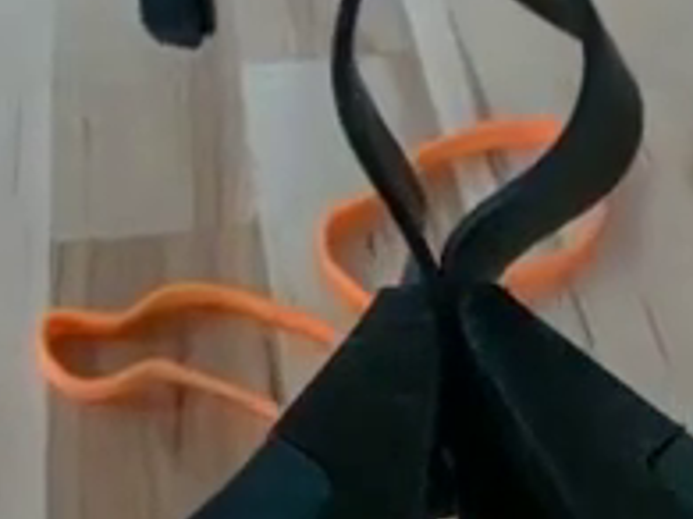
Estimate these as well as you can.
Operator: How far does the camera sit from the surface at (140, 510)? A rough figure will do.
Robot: 0.20 m
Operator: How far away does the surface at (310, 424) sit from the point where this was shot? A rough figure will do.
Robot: 0.08 m
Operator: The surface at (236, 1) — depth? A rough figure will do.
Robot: 0.29 m
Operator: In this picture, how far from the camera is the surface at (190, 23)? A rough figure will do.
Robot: 0.11 m
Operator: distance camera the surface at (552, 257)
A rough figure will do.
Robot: 0.24 m
